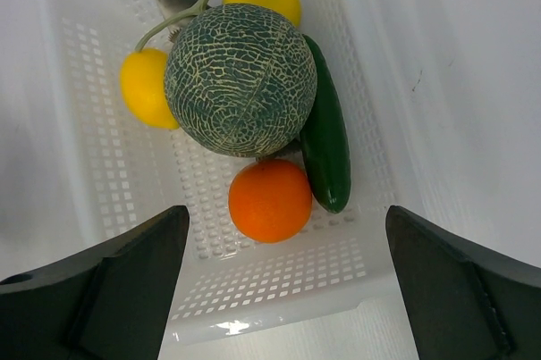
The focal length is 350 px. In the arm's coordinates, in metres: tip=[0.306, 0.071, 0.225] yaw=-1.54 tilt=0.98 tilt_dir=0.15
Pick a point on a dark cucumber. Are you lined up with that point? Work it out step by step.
Dark cucumber: pixel (325, 156)
Where the gripper would land if lowered vertically: (322, 207)
Offset right in the picture ≈ 0.005 m
Offset up in the picture ≈ 0.044 m
Picture right, in the arm's axes = (cos(yaw), sin(yaw)) = (cos(-1.54), sin(-1.54)) = (0.031, -1.000)
Picture up, in the arm's axes = (-sin(yaw), cos(yaw)) = (1.000, 0.031)
Move = offset right × picture right + offset up × picture up = 0.005 × (0.031, -1.000) + 0.044 × (1.000, 0.031) = (0.044, -0.004) m
Target = tip + move = (0.306, 0.071) + (0.044, -0.004) = (0.350, 0.067) m
Length of the move = √(0.044² + (-0.004)²) = 0.044 m
Lined up (within 0.02 m)? 0.044 ≥ 0.02, so no
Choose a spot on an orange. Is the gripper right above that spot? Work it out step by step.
Orange: pixel (270, 199)
Where the gripper would land if lowered vertically: (322, 207)
Offset right in the picture ≈ -0.039 m
Offset up in the picture ≈ 0.007 m
Picture right, in the arm's axes = (cos(yaw), sin(yaw)) = (cos(-1.54), sin(-1.54)) = (0.031, -1.000)
Picture up, in the arm's axes = (-sin(yaw), cos(yaw)) = (1.000, 0.031)
Move = offset right × picture right + offset up × picture up = -0.039 × (0.031, -1.000) + 0.007 × (1.000, 0.031) = (0.006, 0.039) m
Target = tip + move = (0.306, 0.071) + (0.006, 0.039) = (0.312, 0.110) m
Length of the move = √(0.006² + 0.039²) = 0.039 m
Lined up (within 0.02 m)? 0.039 ≥ 0.02, so no
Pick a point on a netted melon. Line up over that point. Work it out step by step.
Netted melon: pixel (240, 79)
Where the gripper would land if lowered vertically: (322, 207)
Offset right in the picture ≈ -0.043 m
Offset up in the picture ≈ 0.086 m
Picture right, in the arm's axes = (cos(yaw), sin(yaw)) = (cos(-1.54), sin(-1.54)) = (0.031, -1.000)
Picture up, in the arm's axes = (-sin(yaw), cos(yaw)) = (1.000, 0.031)
Move = offset right × picture right + offset up × picture up = -0.043 × (0.031, -1.000) + 0.086 × (1.000, 0.031) = (0.085, 0.046) m
Target = tip + move = (0.306, 0.071) + (0.085, 0.046) = (0.391, 0.117) m
Length of the move = √(0.085² + 0.046²) = 0.097 m
Lined up before the move (within 0.02 m)? 0.097 ≥ 0.02, so no
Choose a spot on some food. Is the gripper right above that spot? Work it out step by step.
Food: pixel (145, 87)
Where the gripper would land if lowered vertically: (322, 207)
Offset right in the picture ≈ -0.159 m
Offset up in the picture ≈ 0.112 m
Picture right, in the arm's axes = (cos(yaw), sin(yaw)) = (cos(-1.54), sin(-1.54)) = (0.031, -1.000)
Picture up, in the arm's axes = (-sin(yaw), cos(yaw)) = (1.000, 0.031)
Move = offset right × picture right + offset up × picture up = -0.159 × (0.031, -1.000) + 0.112 × (1.000, 0.031) = (0.107, 0.162) m
Target = tip + move = (0.306, 0.071) + (0.107, 0.162) = (0.413, 0.233) m
Length of the move = √(0.107² + 0.162²) = 0.194 m
Lined up (within 0.02 m)? 0.194 ≥ 0.02, so no
